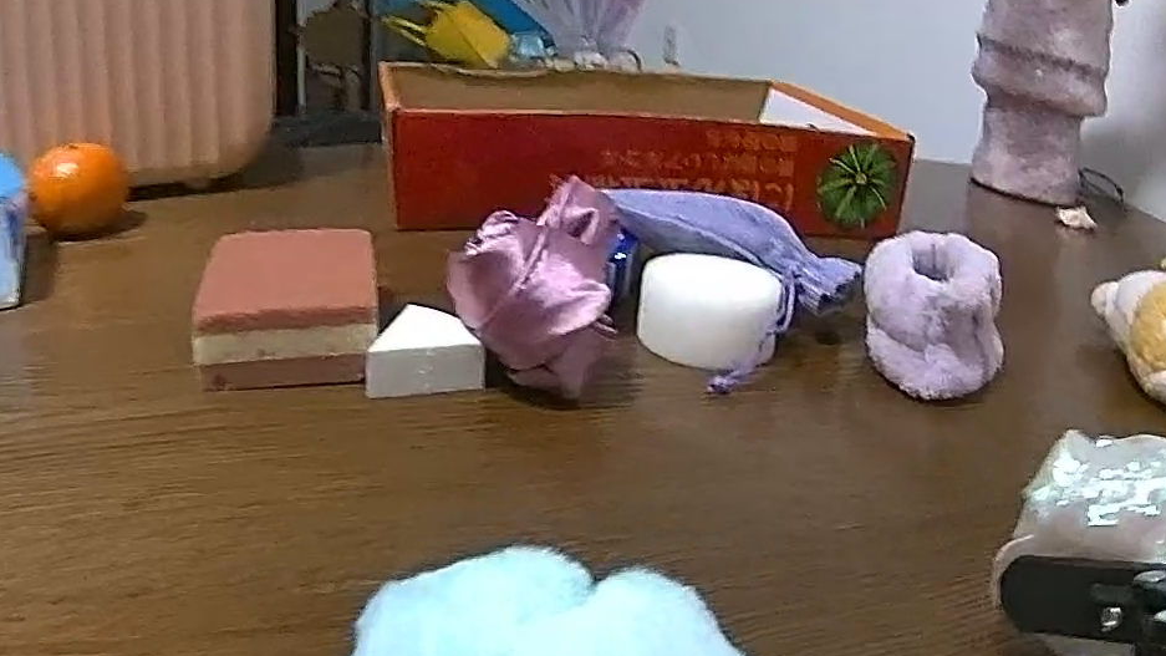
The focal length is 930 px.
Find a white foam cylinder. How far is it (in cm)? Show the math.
Location: (707, 313)
Edges: (640, 301), (772, 325)
Apparent size = √((772 - 640)² + (325 - 301)²) = 134 px
Physical size ≈ 5.6 cm
Depth = focal length · physical size / apparent size = 930 · 5.6 / 134 = 38.9 cm
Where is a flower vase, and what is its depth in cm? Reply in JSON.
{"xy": [1045, 32], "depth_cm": 65.2}
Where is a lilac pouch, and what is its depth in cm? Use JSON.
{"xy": [672, 223], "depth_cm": 41.1}
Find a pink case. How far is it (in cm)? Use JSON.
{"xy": [23, 4], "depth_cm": 48.7}
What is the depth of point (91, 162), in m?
0.499
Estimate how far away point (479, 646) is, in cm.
17.5
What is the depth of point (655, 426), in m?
0.331
